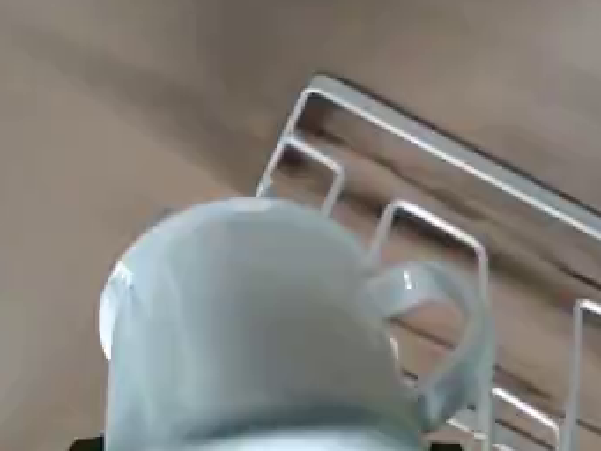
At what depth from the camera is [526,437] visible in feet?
1.171

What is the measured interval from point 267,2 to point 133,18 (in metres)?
0.061

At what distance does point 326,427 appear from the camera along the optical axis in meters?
0.120

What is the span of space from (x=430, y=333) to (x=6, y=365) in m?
0.298

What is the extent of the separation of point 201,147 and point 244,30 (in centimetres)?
6.1

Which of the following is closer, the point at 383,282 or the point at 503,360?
the point at 383,282

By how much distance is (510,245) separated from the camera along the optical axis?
298mm

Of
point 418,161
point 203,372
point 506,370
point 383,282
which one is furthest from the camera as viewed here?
point 506,370

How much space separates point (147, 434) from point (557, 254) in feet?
0.730

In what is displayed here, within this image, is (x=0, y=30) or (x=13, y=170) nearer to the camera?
(x=0, y=30)

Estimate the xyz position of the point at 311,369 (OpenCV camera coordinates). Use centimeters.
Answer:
(0.2, 2.7, 12.7)

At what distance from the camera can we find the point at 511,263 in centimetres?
30.3

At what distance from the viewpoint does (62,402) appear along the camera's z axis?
469 millimetres

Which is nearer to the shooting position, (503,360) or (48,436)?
(503,360)

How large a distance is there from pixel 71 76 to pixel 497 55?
0.190 m

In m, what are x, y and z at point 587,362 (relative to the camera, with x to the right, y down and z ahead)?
(0.136, 0.065, 0.320)

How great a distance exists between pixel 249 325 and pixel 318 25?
168 millimetres

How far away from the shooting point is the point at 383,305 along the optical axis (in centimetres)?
15.5

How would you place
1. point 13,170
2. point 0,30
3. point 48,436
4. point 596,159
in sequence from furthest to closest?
point 48,436 > point 13,170 > point 0,30 > point 596,159

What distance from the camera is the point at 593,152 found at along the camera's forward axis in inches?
10.43

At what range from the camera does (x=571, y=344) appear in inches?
12.54

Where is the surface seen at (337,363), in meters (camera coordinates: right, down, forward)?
(0.007, 0.026, 0.130)

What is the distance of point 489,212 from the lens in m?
0.293
